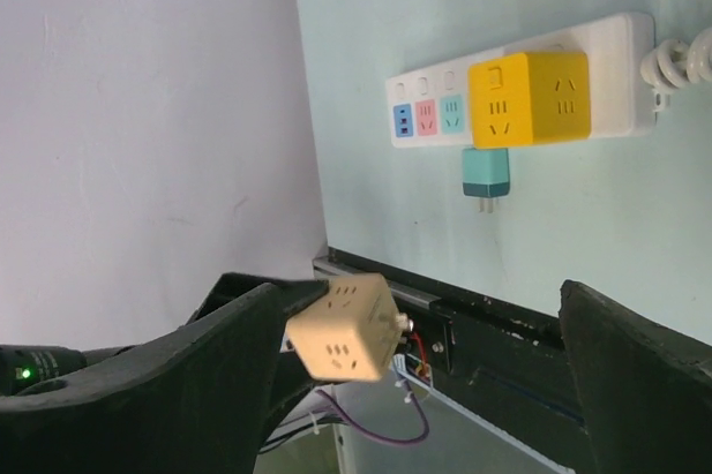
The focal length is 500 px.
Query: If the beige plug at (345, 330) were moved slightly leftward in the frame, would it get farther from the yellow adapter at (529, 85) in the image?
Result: yes
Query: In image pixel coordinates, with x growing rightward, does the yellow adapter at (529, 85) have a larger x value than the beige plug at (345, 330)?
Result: yes
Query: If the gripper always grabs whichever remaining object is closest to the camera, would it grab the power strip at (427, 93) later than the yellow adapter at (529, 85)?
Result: yes
